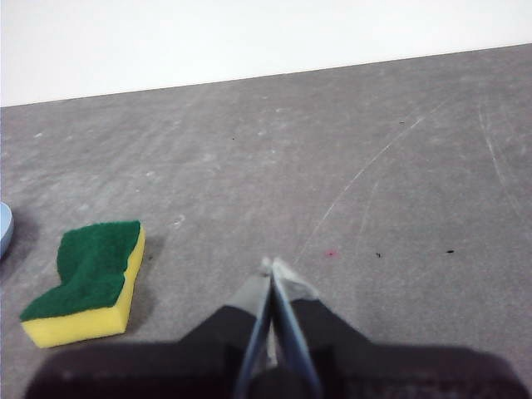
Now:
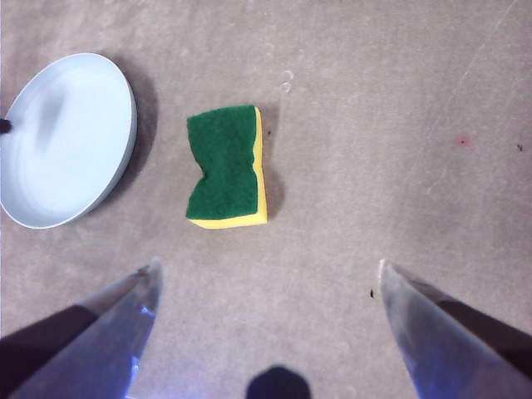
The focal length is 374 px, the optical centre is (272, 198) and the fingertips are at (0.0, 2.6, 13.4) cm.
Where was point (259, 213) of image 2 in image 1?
[117, 308]
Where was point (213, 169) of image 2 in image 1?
[75, 273]
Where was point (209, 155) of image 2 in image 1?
[76, 260]
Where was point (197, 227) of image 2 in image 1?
[31, 342]
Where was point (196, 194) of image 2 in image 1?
[43, 296]
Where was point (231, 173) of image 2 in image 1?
[96, 271]
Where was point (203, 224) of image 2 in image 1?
[40, 332]
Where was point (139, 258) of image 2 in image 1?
out of view
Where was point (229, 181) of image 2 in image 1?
[90, 277]
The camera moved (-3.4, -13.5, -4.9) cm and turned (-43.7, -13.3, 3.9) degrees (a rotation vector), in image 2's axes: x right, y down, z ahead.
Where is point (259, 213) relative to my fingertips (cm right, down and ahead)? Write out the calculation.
Same point in image 1: (117, 308)
Lens distortion: small
Without the rotation = (117, 308) rotated by (43.7, 13.3, -3.9) degrees = (205, 14)
Parallax in y = 14 - 213 = -199 px
Pixels from centre = 14 - 198 = -184 px
Depth = (focal length * move down - pixels from centre * move ahead) / parallax = (374 * (-13.5) - (-184) * (-4.9)) / (-199) = (-5049 - 901.6) / (-199) = -5950.6 / (-199) = 29.9 cm
Right of the camera = (x - centre x) * depth / focal length = (259 - 272) * 29.9 / 374 = -1.0 cm
Down from the camera = (y - centre y) * depth / focal length = (213 - 198) * 29.9 / 374 = 1.2 cm
Offset = (right, down, depth) - fingertips = (-1.0, 1.2, 29.9) - (0.0, 2.6, 13.4) = (-1.0, -1.4, 16.5) cm
Would the fingertips close on that exact spot? no
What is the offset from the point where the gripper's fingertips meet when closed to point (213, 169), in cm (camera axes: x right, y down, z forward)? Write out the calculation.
Same point in image 1: (75, 273)
Lens distortion: small
Without the rotation = (75, 273) rotated by (43.7, 13.3, -3.9) degrees = (155, -20)
Parallax in y = -20 - 169 = -189 px
Pixels from centre = -20 - 198 = -218 px
Depth = (focal length * move down - pixels from centre * move ahead) / parallax = (374 * (-13.5) - (-218) * (-4.9)) / (-189) = (-5049 - 1068.2) / (-189) = -6117.2 / (-189) = 32.4 cm
Right of the camera = (x - centre x) * depth / focal length = (213 - 272) * 32.4 / 374 = -5.1 cm
Down from the camera = (y - centre y) * depth / focal length = (169 - 198) * 32.4 / 374 = -2.5 cm
Offset = (right, down, depth) - fingertips = (-5.1, -2.5, 32.4) - (0.0, 2.6, 13.4) = (-5.1, -5.1, 19.0) cm
Would the fingertips close on that exact spot? no
